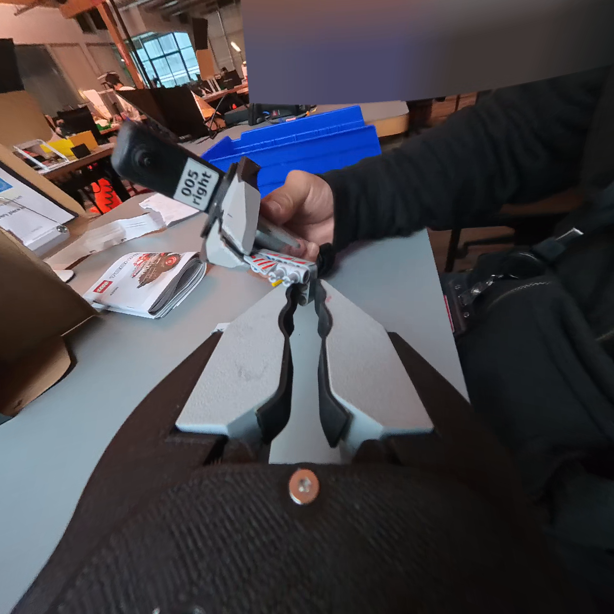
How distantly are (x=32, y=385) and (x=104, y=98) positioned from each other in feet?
18.217

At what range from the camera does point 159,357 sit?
252 mm

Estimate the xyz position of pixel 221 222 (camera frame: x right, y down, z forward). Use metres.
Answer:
(-0.064, -0.063, 0.192)

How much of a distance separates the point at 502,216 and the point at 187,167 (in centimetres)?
37.9

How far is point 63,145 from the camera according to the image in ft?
5.462

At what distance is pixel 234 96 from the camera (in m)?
2.752

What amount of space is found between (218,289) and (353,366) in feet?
0.885

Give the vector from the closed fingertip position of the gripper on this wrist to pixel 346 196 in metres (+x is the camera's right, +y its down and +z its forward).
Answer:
(0.040, -0.097, 0.108)

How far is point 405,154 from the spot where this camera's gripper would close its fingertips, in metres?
0.217

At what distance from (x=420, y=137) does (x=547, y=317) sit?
0.219 m

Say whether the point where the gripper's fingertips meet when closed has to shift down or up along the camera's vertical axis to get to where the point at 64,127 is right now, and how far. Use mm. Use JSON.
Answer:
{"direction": "up", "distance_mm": 2129}

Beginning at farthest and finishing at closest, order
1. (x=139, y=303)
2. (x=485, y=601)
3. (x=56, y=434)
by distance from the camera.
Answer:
1. (x=139, y=303)
2. (x=56, y=434)
3. (x=485, y=601)

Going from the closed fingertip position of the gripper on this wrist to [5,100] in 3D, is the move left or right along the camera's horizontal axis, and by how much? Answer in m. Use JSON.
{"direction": "left", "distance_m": 1.516}

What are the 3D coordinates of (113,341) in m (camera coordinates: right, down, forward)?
(-0.214, 0.038, 0.284)

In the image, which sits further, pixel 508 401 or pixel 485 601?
pixel 508 401

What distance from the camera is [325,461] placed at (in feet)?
0.522

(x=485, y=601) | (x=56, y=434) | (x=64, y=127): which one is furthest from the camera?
(x=64, y=127)

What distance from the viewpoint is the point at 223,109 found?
1970 mm

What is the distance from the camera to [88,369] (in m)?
0.260

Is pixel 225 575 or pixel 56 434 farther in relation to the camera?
pixel 56 434

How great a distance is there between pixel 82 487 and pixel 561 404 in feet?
1.044

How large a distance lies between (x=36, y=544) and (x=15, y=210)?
0.413 metres

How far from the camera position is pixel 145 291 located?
308 mm

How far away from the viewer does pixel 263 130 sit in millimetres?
532

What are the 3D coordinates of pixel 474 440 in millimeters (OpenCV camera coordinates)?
(40, 32, 61)

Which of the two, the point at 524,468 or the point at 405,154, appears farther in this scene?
the point at 405,154

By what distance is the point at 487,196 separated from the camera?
29.1 cm
